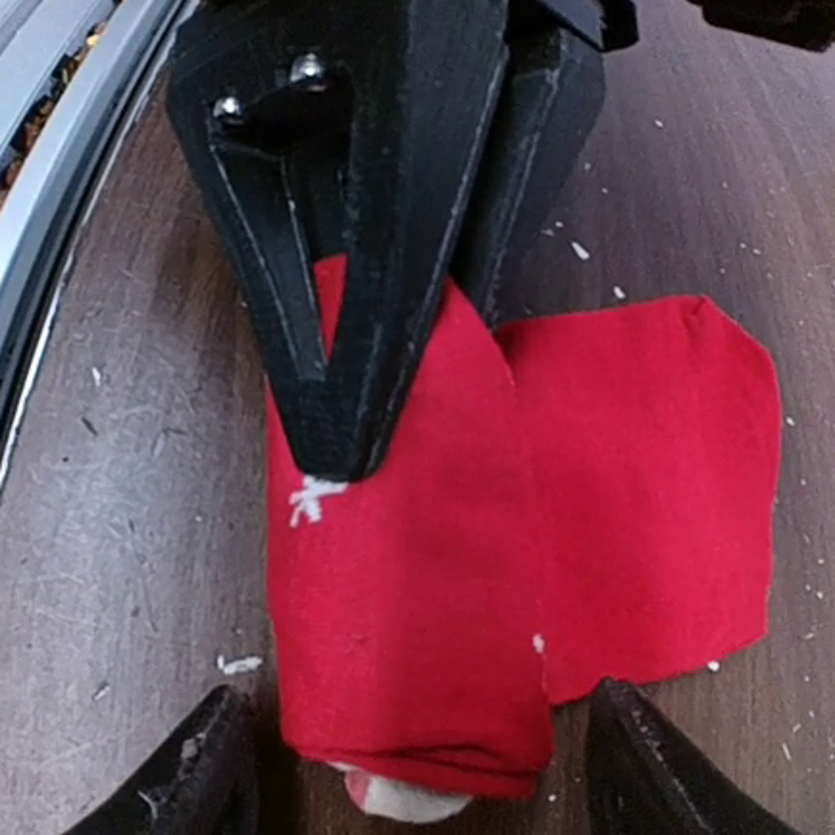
Prompt: Which way, and how far, should the hand shift sideways to be centered on the plain red fabric at (568, 499)?
Response: Around 2.9 cm right.

Prompt: On the wrist camera, does the arm need to shift up or down to be pointed dead at the plain red fabric at (568, 499)?
Response: It's up.

Prompt: If the gripper moves 2 cm in the direction it points, is it still short of the plain red fabric at (568, 499), or not? Write 1 for yes and 0 for no.
Response: 1

